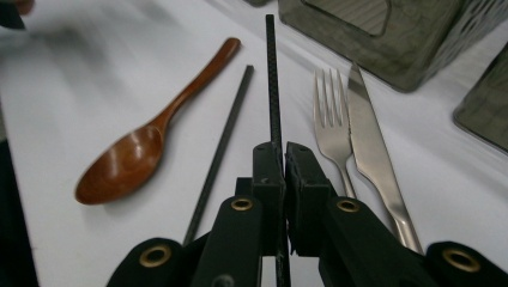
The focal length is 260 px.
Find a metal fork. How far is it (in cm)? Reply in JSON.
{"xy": [331, 118], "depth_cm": 18.6}
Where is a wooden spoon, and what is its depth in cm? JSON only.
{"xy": [122, 169], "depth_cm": 17.8}
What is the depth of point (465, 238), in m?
0.133
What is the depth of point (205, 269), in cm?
4.7
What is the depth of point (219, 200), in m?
0.163
